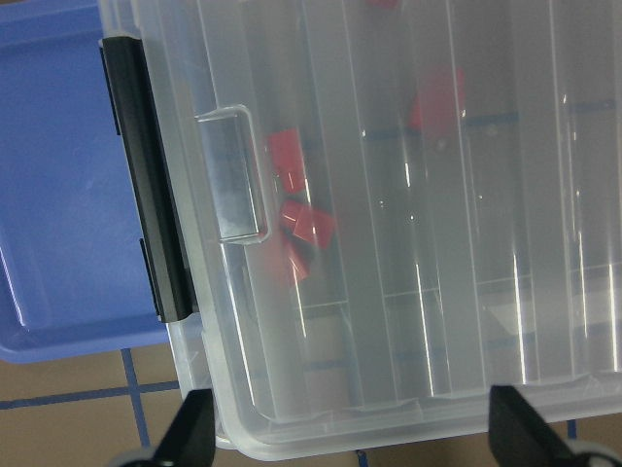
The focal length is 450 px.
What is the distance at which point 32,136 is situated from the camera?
17.20 inches

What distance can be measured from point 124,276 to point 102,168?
11.1cm

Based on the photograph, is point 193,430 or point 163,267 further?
point 163,267

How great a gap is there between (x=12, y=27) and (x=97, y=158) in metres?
0.134

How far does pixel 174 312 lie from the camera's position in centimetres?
28.8

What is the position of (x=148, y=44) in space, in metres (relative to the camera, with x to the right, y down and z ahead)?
(-0.100, -0.113, 0.269)

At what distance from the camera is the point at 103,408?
494 millimetres

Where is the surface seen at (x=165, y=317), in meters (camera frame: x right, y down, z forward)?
(-0.096, 0.054, 0.288)

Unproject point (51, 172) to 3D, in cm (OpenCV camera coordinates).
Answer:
(-26.0, -5.9, 44.4)

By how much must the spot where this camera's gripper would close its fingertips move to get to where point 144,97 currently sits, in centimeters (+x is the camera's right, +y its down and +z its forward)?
(-11.4, -13.9, 10.8)

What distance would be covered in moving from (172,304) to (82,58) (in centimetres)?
28.3

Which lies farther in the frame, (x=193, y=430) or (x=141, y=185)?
(x=141, y=185)

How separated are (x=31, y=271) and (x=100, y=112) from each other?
0.592ft

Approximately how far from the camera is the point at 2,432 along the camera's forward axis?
1.635 ft

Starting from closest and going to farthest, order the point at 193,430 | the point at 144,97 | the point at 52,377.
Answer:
the point at 193,430 → the point at 144,97 → the point at 52,377

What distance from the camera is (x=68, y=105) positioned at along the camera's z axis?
432 millimetres

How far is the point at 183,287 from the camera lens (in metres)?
0.291

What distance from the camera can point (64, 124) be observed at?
43.6cm

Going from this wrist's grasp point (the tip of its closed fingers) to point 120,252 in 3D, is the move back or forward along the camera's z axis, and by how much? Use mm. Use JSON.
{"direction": "forward", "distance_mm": 299}

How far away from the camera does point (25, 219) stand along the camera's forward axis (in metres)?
0.452

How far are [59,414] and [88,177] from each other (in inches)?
10.53

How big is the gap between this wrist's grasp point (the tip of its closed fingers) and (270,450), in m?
0.166

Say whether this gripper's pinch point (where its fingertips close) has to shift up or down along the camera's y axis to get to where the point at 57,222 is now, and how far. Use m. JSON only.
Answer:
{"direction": "up", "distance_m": 0.069}

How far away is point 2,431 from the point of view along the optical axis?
1.634 ft

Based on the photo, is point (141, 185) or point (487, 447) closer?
point (141, 185)

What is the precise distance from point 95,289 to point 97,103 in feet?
0.614

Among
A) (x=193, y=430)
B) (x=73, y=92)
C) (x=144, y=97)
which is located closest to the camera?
(x=193, y=430)
